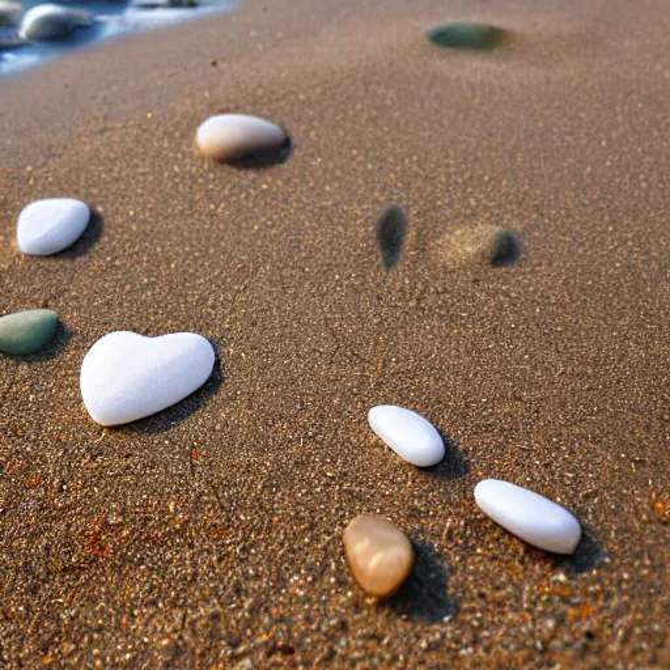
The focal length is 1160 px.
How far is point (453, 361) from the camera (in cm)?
40.8
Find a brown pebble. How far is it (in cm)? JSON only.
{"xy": [377, 554], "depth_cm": 34.7}
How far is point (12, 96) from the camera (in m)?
0.56
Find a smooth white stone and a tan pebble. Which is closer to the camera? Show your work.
Smooth white stone: at (141, 373), depth ≈ 40.1 cm
Tan pebble: at (237, 136), depth ≈ 49.2 cm
Compare the depths: 40.1 < 49.2
Closer to the camera: smooth white stone
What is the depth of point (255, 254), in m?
0.45
